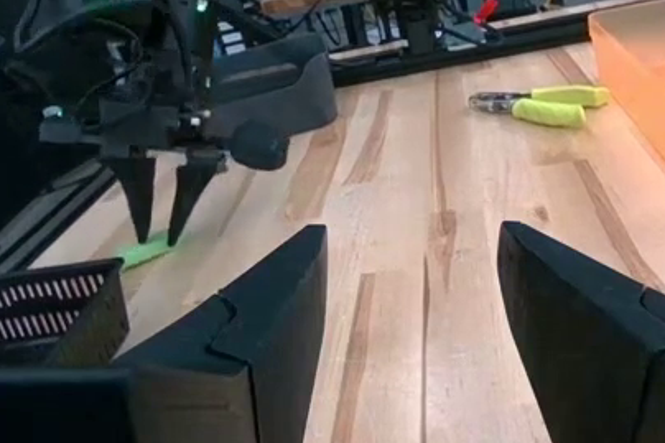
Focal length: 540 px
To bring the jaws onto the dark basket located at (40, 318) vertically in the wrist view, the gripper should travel seventeen centimetres down.
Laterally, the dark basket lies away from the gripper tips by twenty-four centimetres left.
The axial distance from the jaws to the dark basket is twenty-one centimetres.
